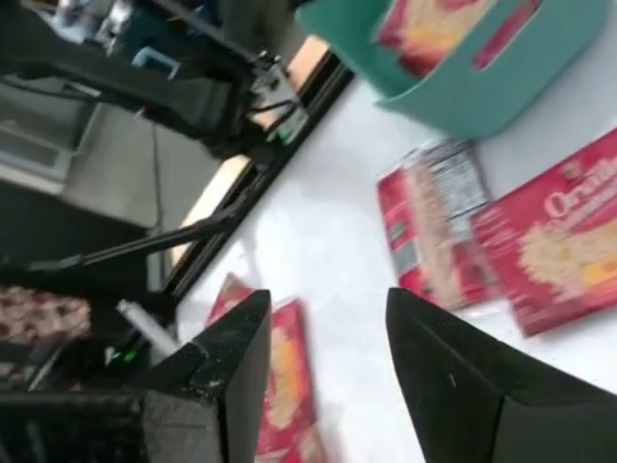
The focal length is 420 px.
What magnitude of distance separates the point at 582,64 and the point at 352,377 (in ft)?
1.089

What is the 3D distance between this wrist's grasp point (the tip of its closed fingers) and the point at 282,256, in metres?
0.458

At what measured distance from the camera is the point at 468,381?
0.068m

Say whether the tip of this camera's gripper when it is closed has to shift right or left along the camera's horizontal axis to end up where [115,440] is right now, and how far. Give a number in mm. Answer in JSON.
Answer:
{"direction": "left", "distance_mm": 22}

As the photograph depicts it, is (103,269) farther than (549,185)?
Yes

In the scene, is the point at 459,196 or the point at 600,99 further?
the point at 459,196

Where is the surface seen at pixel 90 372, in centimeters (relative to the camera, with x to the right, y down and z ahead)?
(-45.2, 29.2, 83.3)

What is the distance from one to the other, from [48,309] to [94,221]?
2.886 feet

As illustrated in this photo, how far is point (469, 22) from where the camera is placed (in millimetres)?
360

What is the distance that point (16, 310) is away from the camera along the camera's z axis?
7.614 feet

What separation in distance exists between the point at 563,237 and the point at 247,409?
28.6cm

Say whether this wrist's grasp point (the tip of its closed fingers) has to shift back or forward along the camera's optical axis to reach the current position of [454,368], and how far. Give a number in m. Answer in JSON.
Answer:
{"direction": "back", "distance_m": 0.037}

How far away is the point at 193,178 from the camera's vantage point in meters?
3.034

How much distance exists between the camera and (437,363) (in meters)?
0.078

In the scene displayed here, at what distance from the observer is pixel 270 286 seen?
1.857 ft

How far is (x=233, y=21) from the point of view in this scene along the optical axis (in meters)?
2.552

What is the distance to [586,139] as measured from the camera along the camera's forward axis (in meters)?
0.314

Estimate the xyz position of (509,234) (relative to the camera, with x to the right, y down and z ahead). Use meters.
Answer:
(0.150, 0.002, 0.319)

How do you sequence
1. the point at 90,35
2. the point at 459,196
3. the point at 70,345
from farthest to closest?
the point at 90,35 → the point at 70,345 → the point at 459,196

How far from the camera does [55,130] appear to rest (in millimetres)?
4649

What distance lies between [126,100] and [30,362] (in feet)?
1.907

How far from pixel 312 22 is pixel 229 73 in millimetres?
2271

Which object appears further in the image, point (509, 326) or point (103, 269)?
point (103, 269)

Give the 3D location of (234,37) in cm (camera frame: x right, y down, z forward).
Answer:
(-46.4, -120.7, 257.5)

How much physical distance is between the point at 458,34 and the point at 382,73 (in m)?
0.114

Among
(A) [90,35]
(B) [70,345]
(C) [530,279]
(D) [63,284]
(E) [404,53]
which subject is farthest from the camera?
(A) [90,35]

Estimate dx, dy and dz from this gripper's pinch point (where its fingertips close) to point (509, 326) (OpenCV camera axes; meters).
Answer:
(0.145, 0.051, 0.207)
